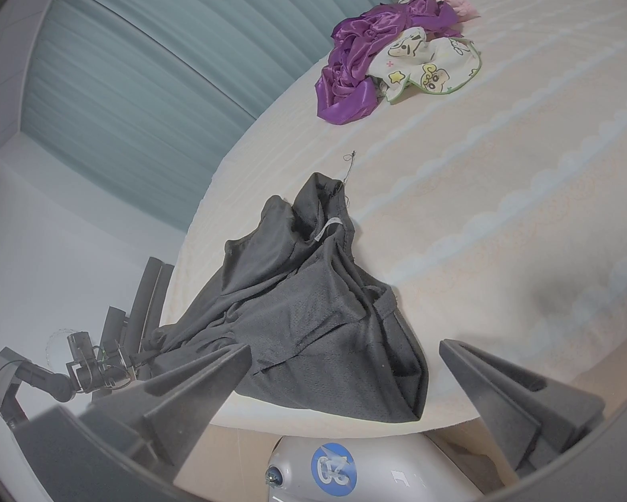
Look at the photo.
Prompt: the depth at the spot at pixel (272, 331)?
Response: 0.165 m.

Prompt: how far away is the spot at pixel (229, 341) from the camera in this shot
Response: 0.223 m.

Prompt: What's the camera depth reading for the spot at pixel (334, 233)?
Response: 0.179 m.

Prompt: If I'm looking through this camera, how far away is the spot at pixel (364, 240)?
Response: 0.176 m.

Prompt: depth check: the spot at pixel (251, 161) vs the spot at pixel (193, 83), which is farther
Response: The spot at pixel (193, 83).

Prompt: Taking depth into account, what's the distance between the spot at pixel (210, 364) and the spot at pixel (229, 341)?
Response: 0.171 m.

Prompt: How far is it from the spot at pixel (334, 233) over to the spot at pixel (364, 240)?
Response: 0.026 m.

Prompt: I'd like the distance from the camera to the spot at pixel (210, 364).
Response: 0.073 m.

